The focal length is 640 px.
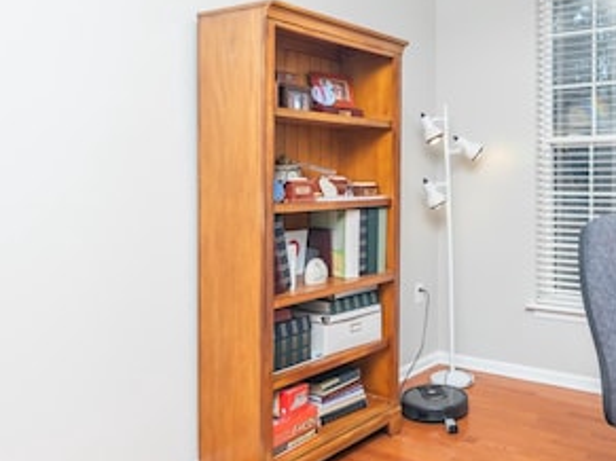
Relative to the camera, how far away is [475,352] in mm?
3626

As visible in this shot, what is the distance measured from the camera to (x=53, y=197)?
84.1 inches

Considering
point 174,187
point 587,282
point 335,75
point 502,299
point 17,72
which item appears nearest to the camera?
point 587,282

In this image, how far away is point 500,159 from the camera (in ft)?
11.3

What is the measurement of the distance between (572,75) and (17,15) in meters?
2.48

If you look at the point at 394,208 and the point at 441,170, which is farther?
the point at 441,170

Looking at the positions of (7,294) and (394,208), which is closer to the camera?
(7,294)

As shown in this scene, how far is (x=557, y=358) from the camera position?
327 centimetres

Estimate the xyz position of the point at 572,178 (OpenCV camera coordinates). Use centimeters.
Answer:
(141, -28, 320)

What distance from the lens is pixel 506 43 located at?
11.1ft

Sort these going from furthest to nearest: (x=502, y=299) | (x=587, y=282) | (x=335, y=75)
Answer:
(x=502, y=299) > (x=335, y=75) > (x=587, y=282)

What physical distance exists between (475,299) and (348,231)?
4.09 ft

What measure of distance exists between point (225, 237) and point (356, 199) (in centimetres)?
60

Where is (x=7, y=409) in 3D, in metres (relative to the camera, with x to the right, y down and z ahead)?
(-0.83, 0.51, 2.07)

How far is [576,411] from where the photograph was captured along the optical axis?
291 centimetres

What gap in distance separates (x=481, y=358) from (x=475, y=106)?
1.46 meters

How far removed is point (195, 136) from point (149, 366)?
84 centimetres

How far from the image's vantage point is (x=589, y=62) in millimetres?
3090

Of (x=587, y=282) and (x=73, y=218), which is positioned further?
(x=73, y=218)

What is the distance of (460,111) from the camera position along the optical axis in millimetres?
3592

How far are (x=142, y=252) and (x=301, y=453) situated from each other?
0.92 meters

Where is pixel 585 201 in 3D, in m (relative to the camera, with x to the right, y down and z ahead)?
(1.47, -0.15, 3.16)

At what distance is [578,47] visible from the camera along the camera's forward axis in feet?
10.2
